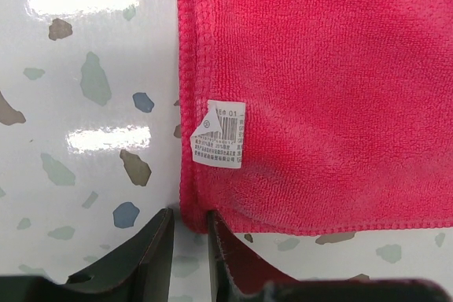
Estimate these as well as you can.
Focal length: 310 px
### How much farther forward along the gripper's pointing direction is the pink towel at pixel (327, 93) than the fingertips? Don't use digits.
Twenty-six millimetres.

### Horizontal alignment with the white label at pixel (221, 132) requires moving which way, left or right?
Right.

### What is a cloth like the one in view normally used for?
It is normally used for wiping, drying or cleaning things.

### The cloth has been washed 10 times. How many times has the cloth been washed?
10 times

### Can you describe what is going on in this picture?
A bright pinkish-red cloth with a small white printed tag lies on a shiny pale surface patterned with grey, green, blue and brown speckles. Two dark gripper fingers reach in from the bottom of the view, close to a corner of the cloth.

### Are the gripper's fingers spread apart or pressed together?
The gripper's fingers are spread apart, with a gap between their tips.

